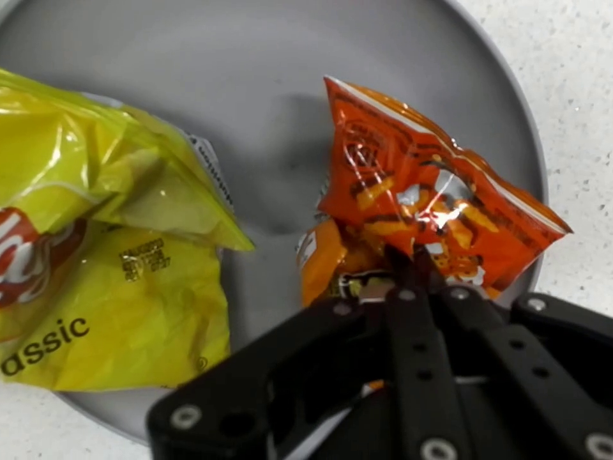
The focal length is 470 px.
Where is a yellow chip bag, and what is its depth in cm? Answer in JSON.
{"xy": [152, 306], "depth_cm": 18.7}
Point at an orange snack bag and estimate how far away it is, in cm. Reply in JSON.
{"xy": [445, 192], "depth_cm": 15.2}
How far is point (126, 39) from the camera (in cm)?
18.9
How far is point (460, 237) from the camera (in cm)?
15.5
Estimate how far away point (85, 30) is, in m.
0.187
